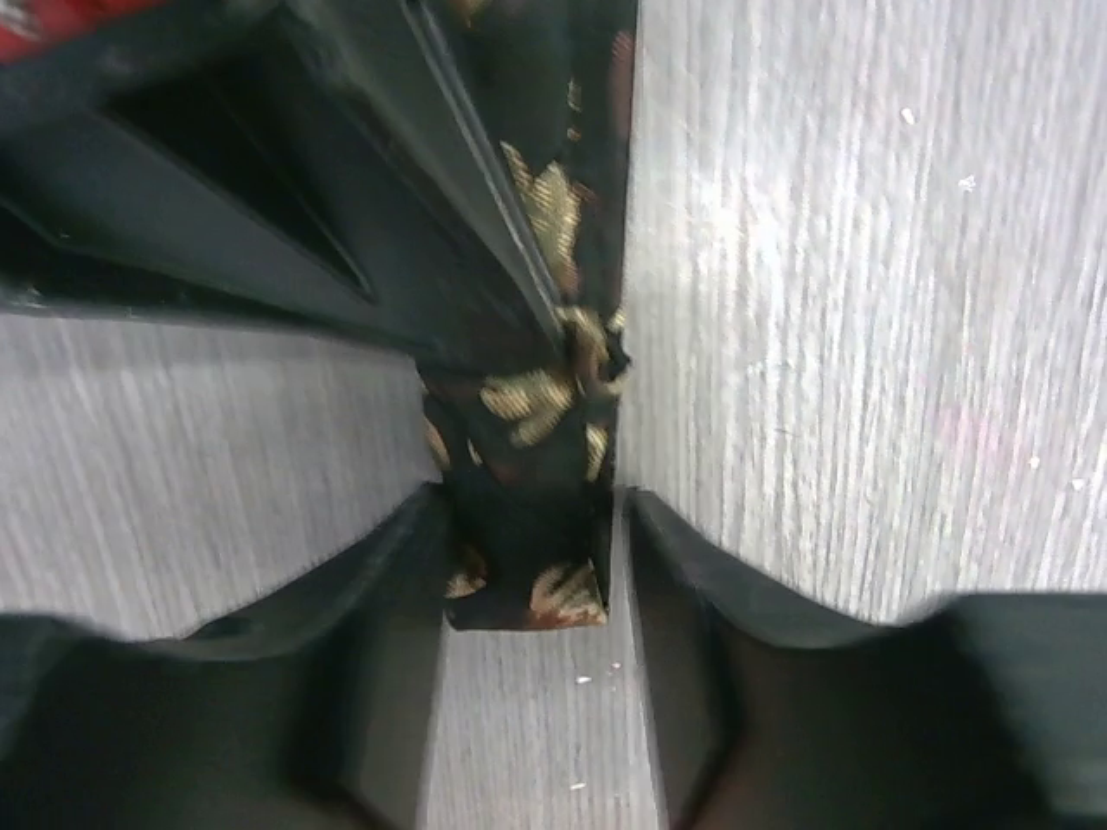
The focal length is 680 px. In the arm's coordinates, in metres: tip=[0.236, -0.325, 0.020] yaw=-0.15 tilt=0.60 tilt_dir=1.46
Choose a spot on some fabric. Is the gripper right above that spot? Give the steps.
Fabric: pixel (521, 445)
Spot straight below the gripper: (539, 501)
Gap right in the picture: about -0.003 m
Gap up in the picture: about 0.016 m
Picture right, in the arm's axes = (cos(yaw), sin(yaw)) = (cos(-0.15), sin(-0.15)) = (0.989, -0.149)
Picture up, in the arm's axes = (-sin(yaw), cos(yaw)) = (0.149, 0.989)
Move = gap right * picture right + gap up * picture up = -0.003 * (0.989, -0.149) + 0.016 * (0.149, 0.989) = (-0.001, 0.016) m
Goal = tip + move = (0.236, -0.325) + (-0.001, 0.016) = (0.235, -0.309) m
Distance to move = sqrt((-0.001)^2 + 0.016^2) = 0.016 m
Lined up (within 0.02 m)? 0.016 < 0.02, so yes
